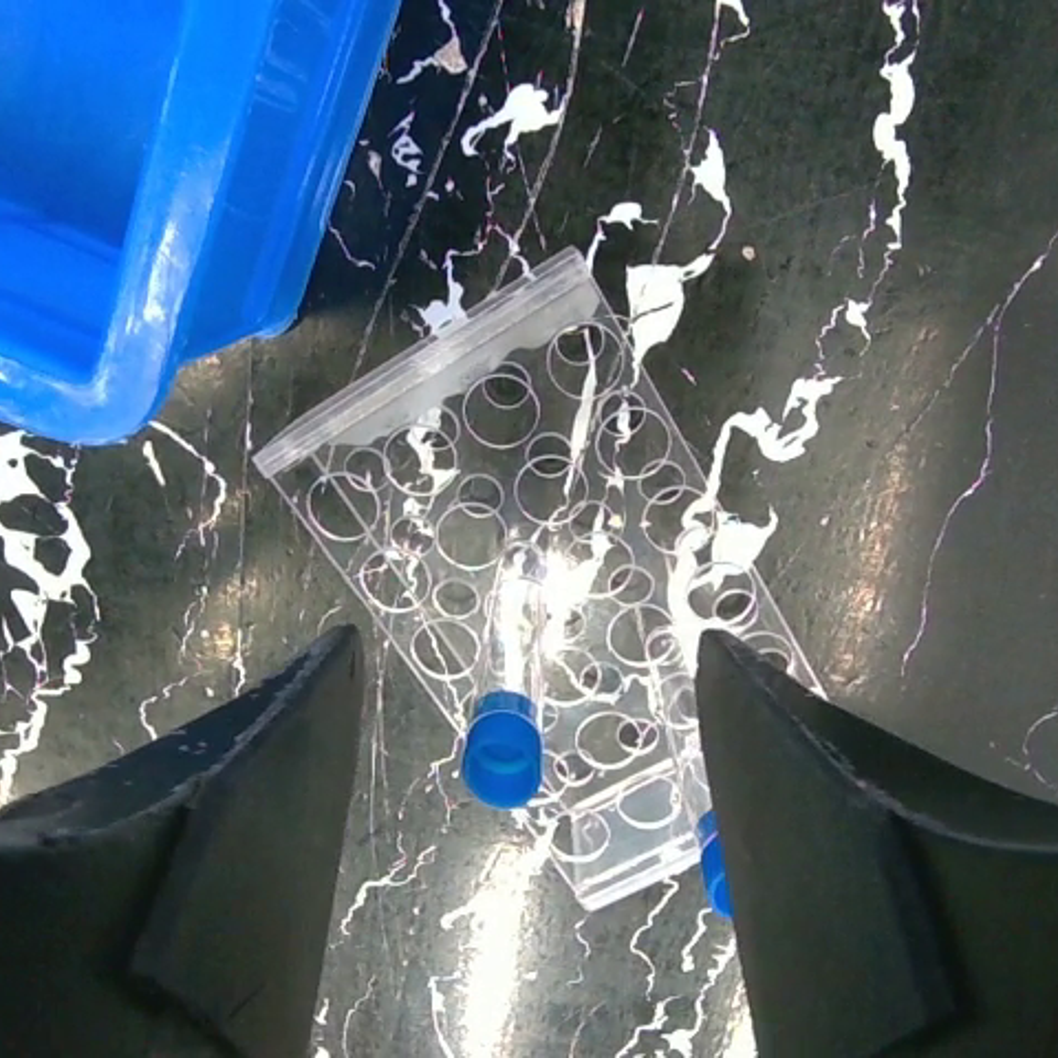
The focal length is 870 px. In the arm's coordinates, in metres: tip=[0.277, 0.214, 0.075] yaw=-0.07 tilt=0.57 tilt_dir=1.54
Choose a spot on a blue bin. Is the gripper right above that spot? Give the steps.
Blue bin: pixel (82, 188)
Spot straight below the gripper: (529, 650)
Error right in the image ≈ -0.097 m
Error up in the image ≈ 0.081 m
Image right, in the arm's axes = (cos(yaw), sin(yaw)) = (cos(-0.07), sin(-0.07)) = (0.998, -0.070)
Image up, in the arm's axes = (-sin(yaw), cos(yaw)) = (0.070, 0.998)
Move = error right * image right + error up * image up = -0.097 * (0.998, -0.070) + 0.081 * (0.070, 0.998) = (-0.091, 0.088) m
Target = tip + move = (0.277, 0.214) + (-0.091, 0.088) = (0.186, 0.302) m
Distance to move = sqrt((-0.091)^2 + 0.088^2) = 0.127 m
Lined up (within 0.02 m)? 0.127 >= 0.02, so no
